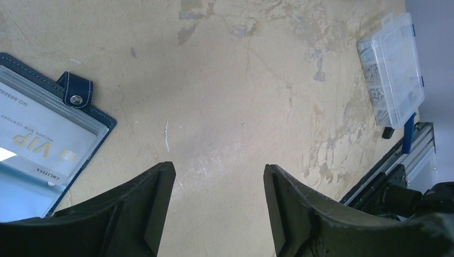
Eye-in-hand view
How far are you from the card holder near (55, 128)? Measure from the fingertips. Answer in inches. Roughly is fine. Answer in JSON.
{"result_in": 6}

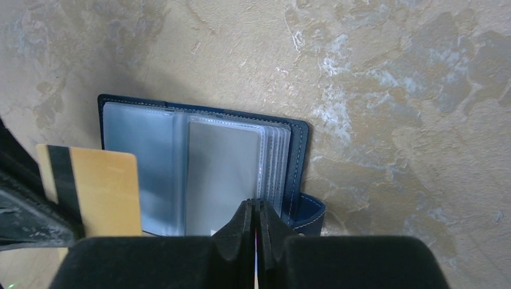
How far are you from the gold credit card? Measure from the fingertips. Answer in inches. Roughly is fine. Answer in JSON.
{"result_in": 4}

